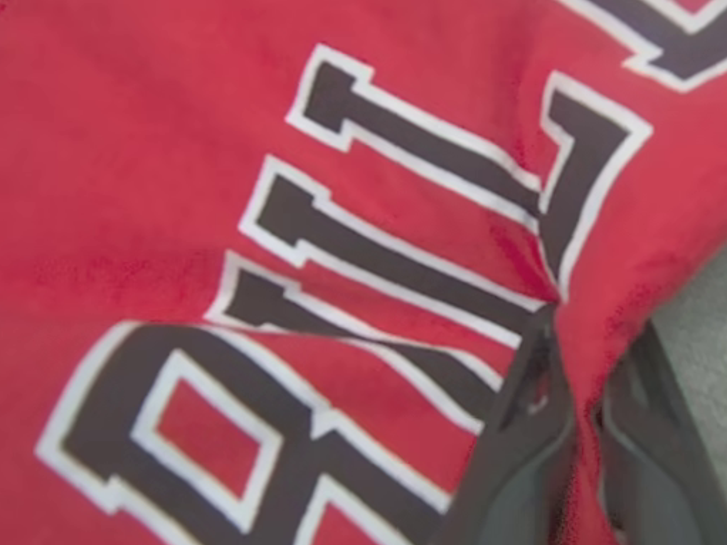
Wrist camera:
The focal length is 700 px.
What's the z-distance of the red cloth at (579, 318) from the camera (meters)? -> About 0.080 m.
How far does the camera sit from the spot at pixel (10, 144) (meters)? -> About 0.132 m.
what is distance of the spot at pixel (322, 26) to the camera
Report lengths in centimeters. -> About 11.3 cm.
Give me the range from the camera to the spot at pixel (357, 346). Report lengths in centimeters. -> About 9.6 cm.
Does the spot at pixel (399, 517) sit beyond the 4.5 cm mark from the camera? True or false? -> True.
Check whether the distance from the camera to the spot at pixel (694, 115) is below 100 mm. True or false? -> True.
